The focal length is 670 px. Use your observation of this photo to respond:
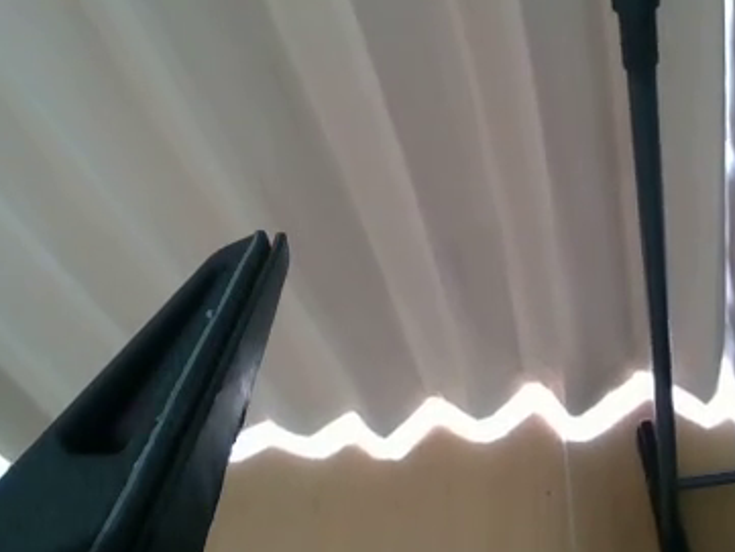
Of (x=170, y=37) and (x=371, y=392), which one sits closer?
(x=170, y=37)

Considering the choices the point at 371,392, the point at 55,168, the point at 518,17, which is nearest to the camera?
the point at 518,17

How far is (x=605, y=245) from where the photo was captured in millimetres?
932

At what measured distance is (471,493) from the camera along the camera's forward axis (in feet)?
3.77

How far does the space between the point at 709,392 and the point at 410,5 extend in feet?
2.64

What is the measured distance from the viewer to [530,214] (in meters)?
0.91

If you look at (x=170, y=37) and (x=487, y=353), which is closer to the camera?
(x=170, y=37)

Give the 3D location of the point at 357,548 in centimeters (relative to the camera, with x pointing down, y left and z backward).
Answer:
(47.1, 1.4, -115.8)

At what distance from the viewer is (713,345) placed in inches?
39.10

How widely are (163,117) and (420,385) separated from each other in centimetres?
64.6

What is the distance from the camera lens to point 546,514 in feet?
3.51

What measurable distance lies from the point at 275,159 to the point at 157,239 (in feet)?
0.78

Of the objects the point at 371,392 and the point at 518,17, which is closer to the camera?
the point at 518,17

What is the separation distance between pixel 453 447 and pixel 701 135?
2.368 feet

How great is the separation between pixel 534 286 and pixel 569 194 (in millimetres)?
196

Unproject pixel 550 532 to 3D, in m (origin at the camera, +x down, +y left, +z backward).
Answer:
(0.420, -0.299, -1.048)

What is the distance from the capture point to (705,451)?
1.02 metres

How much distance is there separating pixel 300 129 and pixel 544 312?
0.47 metres

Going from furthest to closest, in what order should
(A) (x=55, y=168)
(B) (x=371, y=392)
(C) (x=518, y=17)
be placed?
(B) (x=371, y=392) > (A) (x=55, y=168) > (C) (x=518, y=17)

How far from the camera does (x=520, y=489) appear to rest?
1.12 m

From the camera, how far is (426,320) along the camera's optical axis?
1.09 meters

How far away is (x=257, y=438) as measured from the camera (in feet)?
4.48

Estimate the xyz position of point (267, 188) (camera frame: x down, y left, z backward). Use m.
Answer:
(-0.117, 0.128, -0.917)
